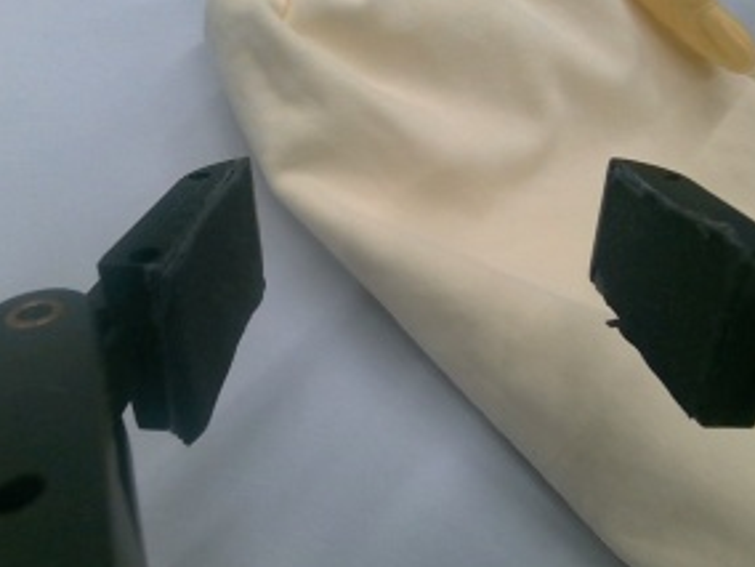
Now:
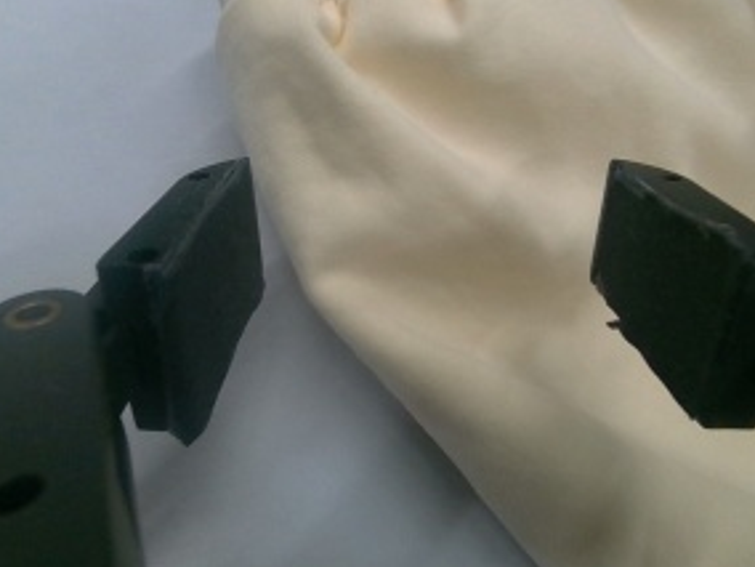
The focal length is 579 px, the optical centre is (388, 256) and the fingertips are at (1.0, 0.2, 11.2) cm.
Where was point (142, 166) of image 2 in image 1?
[151, 137]
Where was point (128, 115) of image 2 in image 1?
[142, 92]
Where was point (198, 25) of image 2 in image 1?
[193, 25]
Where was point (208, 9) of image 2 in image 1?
[200, 11]
